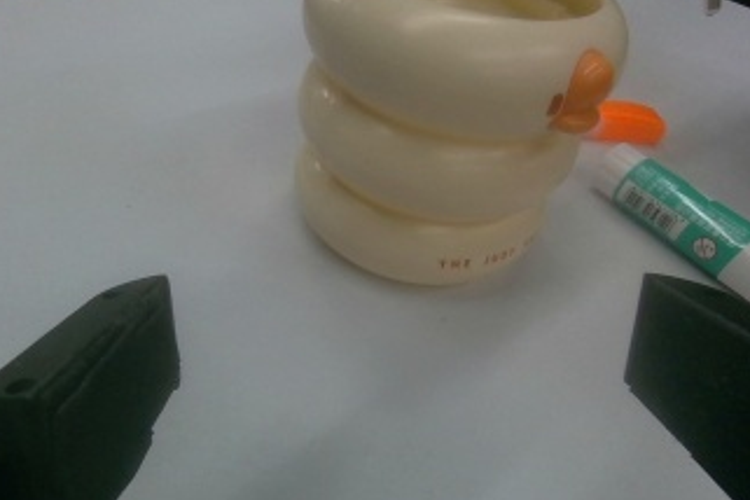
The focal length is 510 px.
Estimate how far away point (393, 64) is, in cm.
13.4
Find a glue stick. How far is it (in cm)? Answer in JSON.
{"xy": [702, 227], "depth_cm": 21.4}
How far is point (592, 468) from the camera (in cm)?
15.7
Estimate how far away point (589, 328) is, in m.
0.195
